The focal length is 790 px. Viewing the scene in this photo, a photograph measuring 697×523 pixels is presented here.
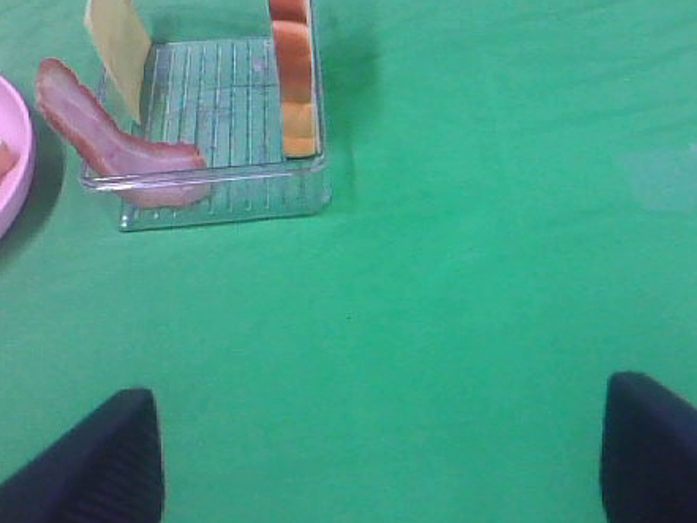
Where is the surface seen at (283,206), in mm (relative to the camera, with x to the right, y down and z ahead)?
(-38, -32, 462)

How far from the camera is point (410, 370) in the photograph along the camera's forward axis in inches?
15.58

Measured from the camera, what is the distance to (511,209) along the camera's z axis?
0.455 m

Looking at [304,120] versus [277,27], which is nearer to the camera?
[277,27]

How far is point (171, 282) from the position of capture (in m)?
0.437

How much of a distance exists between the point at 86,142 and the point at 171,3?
20.9 centimetres

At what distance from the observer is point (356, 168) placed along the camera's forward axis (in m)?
0.482

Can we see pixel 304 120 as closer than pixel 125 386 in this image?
No

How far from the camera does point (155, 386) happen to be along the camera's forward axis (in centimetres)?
39.8

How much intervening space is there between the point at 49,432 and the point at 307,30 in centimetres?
23.8

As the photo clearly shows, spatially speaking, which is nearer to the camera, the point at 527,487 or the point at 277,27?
the point at 527,487

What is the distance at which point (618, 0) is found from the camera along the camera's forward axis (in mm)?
572

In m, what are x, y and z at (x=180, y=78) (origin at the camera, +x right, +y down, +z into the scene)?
(-0.115, -0.126, 0.541)

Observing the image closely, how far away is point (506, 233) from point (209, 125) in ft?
0.669

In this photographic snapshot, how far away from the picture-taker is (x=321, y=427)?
380 millimetres

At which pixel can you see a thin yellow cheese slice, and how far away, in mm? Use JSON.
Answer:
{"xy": [119, 10], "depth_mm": 508}

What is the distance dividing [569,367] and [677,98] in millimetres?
220

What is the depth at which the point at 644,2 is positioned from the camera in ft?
1.868

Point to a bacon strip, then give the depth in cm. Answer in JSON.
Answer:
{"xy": [103, 133], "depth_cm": 44.5}
